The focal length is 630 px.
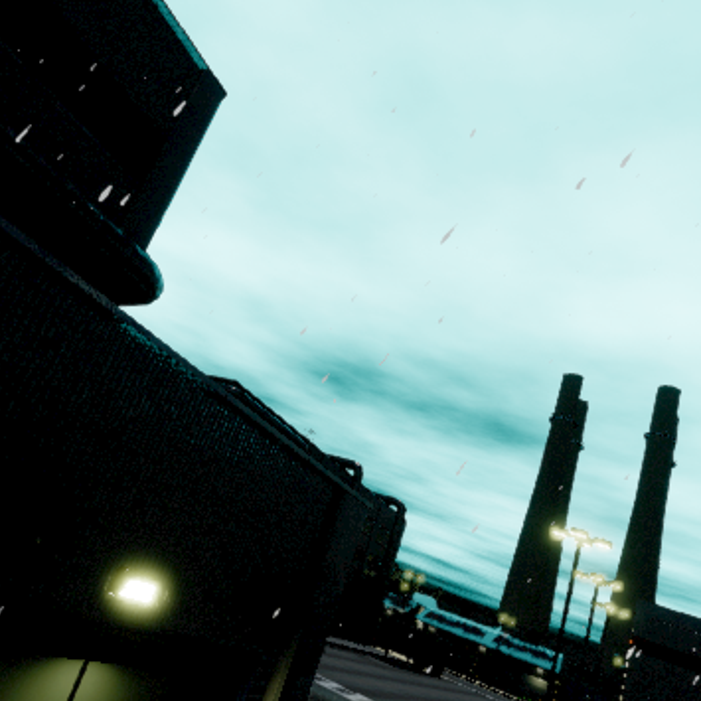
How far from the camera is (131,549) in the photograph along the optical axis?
6.07 meters

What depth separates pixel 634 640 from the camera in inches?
1818

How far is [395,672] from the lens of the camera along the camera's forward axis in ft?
178

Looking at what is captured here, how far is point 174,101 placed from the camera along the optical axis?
16.3m

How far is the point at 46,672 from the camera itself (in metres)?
5.48

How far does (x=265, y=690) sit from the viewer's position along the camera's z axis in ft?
28.3

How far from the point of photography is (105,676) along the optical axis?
20.1 ft

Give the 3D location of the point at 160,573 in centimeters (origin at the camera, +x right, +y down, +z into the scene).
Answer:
(-205, 236, 649)

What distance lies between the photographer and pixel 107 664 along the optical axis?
614cm

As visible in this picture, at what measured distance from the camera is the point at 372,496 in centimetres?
6917
